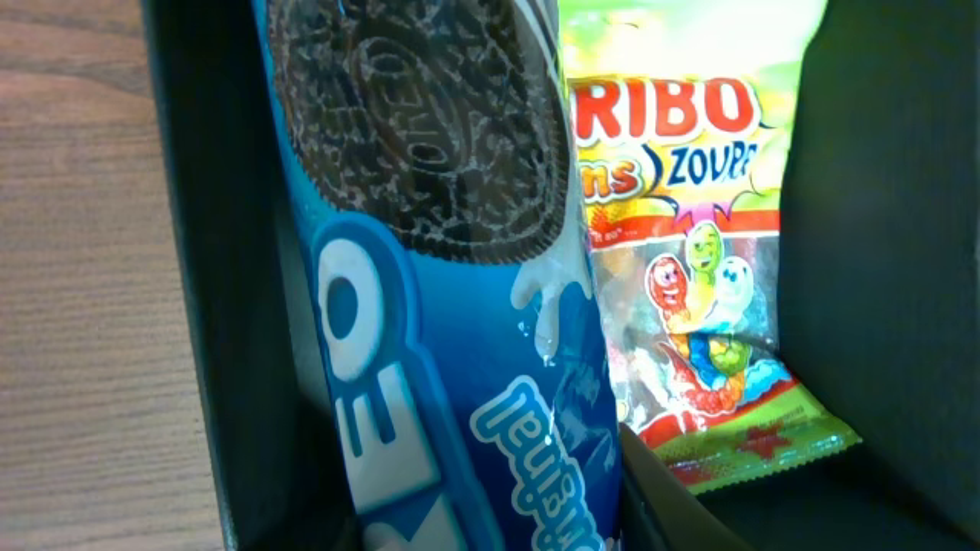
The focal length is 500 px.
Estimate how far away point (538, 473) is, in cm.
6.1
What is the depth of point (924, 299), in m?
0.147
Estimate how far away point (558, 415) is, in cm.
6.3
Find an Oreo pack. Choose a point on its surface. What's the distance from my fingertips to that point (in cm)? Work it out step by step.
Where the fingertips would meet: at (488, 453), depth: about 9.5 cm
Oreo pack: at (417, 89), depth: about 6.1 cm
Forward = object depth - fingertip depth = 6.1 - 9.5 = -3.4 cm
Right of the fingertips: about -0.8 cm
Down from the fingertips: about -5.7 cm
Total distance = sqrt(forward^2 + right^2 + down^2) = sqrt((-3.4)^2 + (-0.8)^2 + (-5.7)^2) = 6.7 cm
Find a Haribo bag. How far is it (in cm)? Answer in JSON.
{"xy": [682, 66], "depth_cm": 17.1}
